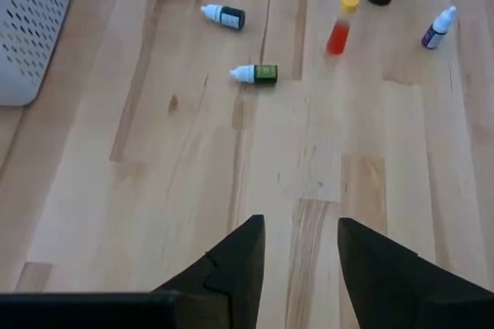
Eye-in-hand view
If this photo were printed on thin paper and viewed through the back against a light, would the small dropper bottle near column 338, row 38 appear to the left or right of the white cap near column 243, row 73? left
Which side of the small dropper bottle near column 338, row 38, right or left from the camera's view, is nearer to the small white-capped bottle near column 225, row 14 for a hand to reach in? left
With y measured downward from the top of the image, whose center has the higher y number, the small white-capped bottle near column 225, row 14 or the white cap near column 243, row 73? the white cap
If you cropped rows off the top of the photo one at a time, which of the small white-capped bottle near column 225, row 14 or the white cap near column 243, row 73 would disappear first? the small white-capped bottle
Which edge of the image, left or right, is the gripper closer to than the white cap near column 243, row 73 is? right
